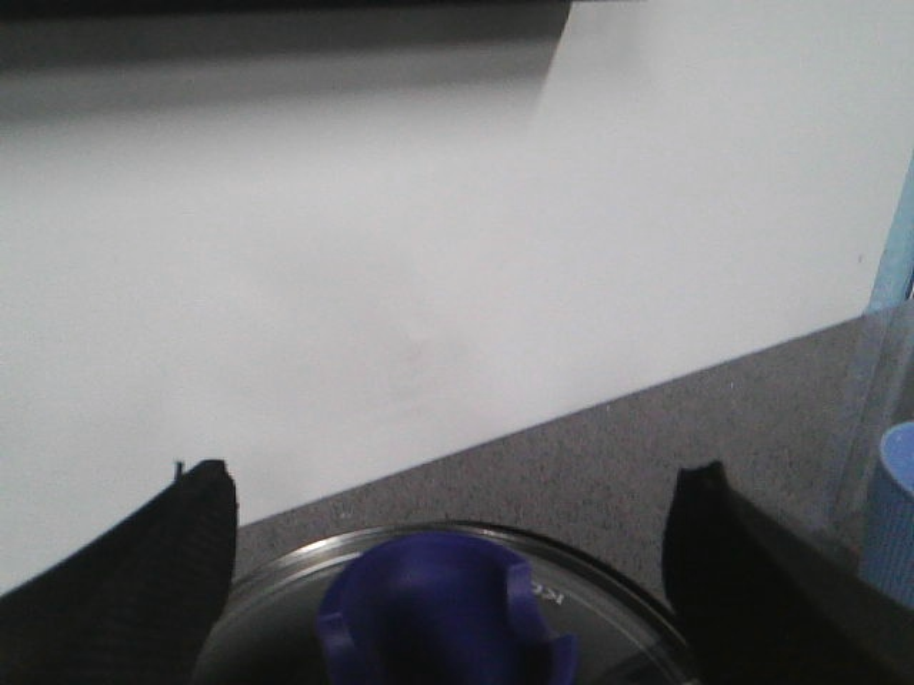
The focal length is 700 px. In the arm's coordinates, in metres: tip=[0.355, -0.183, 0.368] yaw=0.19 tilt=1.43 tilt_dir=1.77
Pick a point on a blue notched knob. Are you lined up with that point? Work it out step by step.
Blue notched knob: pixel (442, 614)
Going straight down, the gripper lands: below the image
Gap right in the image ≈ -0.004 m
Gap up in the image ≈ 0.034 m
Image right, in the arm's axes = (cos(yaw), sin(yaw)) = (cos(0.19), sin(0.19)) = (0.982, 0.189)
Image up, in the arm's axes = (-sin(yaw), cos(yaw)) = (-0.189, 0.982)
Move = gap right × image right + gap up × image up = -0.004 × (0.982, 0.189) + 0.034 × (-0.189, 0.982) = (-0.010, 0.033) m
Goal = tip + move = (0.355, -0.183) + (-0.010, 0.033) = (0.345, -0.150) m
Length of the move = √((-0.010)² + 0.033²) = 0.034 m
Lined up (within 0.02 m)? 0.034 ≥ 0.02, so no
